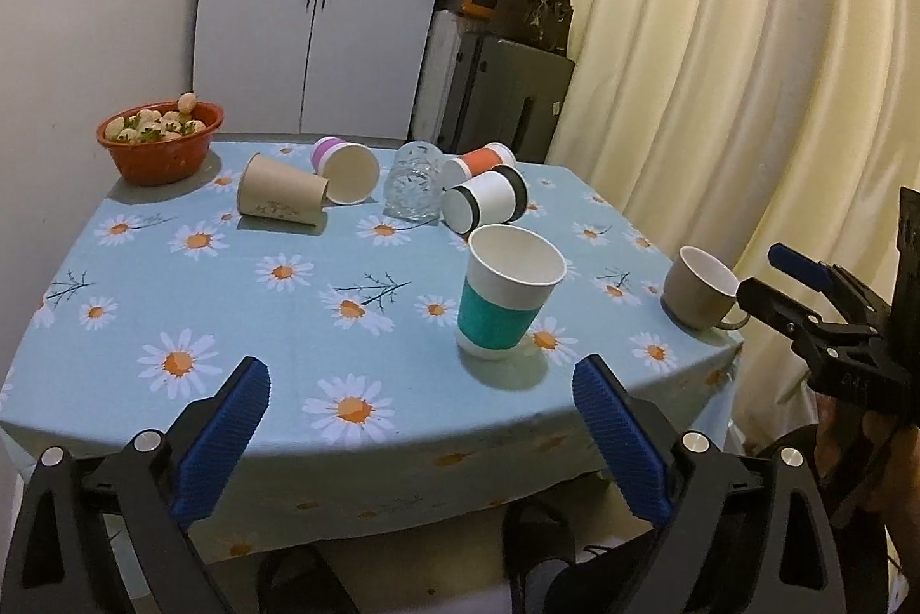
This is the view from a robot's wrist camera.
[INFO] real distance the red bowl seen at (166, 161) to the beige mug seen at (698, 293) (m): 0.644
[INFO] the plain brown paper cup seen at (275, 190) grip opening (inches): 2.3
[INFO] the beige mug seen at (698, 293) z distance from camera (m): 0.364
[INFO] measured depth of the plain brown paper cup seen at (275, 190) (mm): 375
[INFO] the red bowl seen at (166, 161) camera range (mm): 392
